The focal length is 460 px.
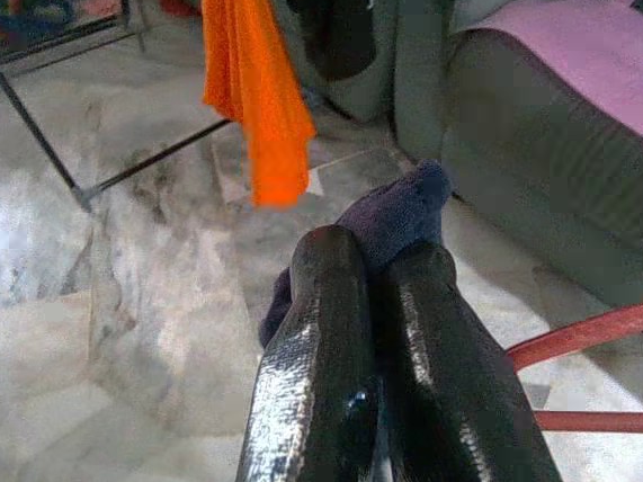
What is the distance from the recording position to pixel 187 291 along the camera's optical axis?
91.8cm

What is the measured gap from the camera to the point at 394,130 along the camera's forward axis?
1206 mm

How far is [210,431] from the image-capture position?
0.76 m

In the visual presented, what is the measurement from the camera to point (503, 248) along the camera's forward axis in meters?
1.01

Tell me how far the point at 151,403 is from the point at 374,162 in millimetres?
750

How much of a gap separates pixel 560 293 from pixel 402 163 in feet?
1.59

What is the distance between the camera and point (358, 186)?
112.3 centimetres

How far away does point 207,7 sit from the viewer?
67.5cm

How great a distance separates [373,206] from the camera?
90 millimetres

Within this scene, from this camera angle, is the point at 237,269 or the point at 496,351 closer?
the point at 496,351

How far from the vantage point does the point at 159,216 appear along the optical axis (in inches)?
41.08

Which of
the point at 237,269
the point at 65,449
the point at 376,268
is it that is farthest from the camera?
the point at 237,269

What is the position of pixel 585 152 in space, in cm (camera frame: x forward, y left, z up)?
(70.7, -41.9, 14.0)

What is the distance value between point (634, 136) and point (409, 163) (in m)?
0.59

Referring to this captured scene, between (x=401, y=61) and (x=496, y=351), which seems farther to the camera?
(x=401, y=61)

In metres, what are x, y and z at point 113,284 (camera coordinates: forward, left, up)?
(0.931, 0.417, -0.087)

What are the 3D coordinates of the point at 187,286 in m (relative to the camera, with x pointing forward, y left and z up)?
(0.926, 0.267, -0.091)

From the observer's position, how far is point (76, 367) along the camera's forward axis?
0.82m

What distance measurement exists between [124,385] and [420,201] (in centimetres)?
84.2

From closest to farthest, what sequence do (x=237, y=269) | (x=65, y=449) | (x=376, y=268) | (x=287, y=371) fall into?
(x=287, y=371) < (x=376, y=268) < (x=65, y=449) < (x=237, y=269)

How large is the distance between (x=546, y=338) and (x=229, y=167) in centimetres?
108.3

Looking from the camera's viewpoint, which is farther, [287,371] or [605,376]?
[605,376]

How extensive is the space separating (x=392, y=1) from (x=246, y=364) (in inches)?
30.43
